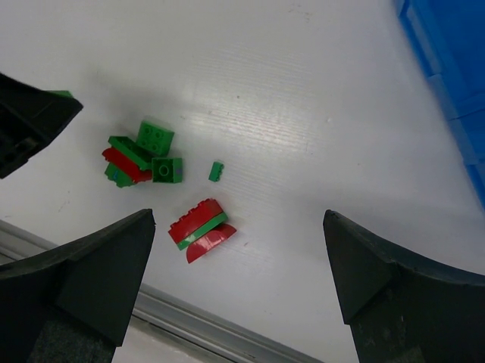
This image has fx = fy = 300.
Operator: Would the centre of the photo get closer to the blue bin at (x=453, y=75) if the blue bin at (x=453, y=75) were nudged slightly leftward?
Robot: Yes
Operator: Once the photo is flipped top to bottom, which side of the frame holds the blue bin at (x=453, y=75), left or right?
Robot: Right
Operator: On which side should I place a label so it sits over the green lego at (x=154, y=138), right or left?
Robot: Left
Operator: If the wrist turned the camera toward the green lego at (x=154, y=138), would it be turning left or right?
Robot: Left
